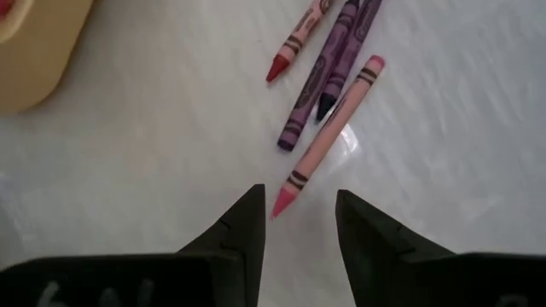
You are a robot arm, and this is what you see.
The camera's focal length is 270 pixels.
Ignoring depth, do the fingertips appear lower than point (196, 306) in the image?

no

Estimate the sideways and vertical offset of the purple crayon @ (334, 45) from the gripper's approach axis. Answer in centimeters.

right by 1.8 cm; up by 5.9 cm

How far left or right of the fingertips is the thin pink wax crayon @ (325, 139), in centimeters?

right by 1.3 cm

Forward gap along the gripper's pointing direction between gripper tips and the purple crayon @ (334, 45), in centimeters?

5.2 cm

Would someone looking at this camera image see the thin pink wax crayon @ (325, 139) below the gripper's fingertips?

no

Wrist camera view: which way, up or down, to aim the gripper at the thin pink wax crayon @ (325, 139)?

up

